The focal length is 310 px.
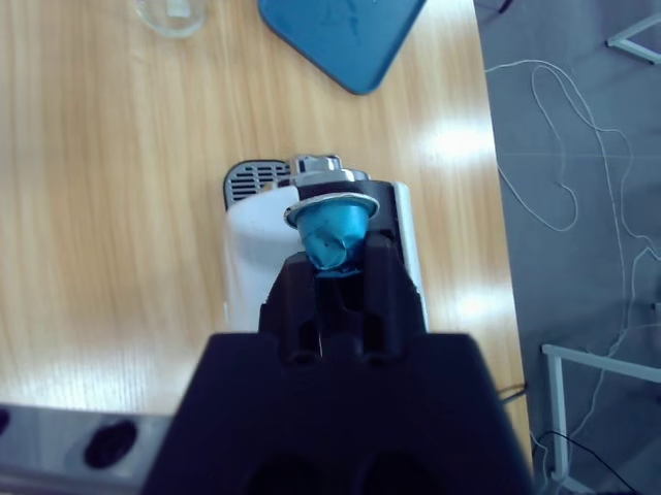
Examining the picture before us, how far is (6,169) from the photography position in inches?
9.99

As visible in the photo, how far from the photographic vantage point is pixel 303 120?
358 mm

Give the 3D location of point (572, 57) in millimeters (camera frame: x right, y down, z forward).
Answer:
(1403, -1229, 1792)

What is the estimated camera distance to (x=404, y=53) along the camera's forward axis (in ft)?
1.368

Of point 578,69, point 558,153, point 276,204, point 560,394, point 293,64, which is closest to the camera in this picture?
point 276,204

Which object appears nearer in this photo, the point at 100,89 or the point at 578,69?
the point at 100,89

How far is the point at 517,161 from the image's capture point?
1.553 meters

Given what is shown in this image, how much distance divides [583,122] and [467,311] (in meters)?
2.060

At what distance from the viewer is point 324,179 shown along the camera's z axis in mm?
135

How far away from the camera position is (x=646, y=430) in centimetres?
194.0

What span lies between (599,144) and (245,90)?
2.333 m

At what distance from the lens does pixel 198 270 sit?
0.311 metres

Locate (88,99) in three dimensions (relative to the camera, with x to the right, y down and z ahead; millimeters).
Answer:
(-233, -151, 279)

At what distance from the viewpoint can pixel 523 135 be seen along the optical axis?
1581mm

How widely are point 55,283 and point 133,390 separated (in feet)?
0.389

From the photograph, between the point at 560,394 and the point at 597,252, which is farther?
the point at 597,252

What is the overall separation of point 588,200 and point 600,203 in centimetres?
12.4

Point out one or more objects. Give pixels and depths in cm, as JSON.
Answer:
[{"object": "small teal coffee capsule", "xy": [333, 233], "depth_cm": 10.6}]
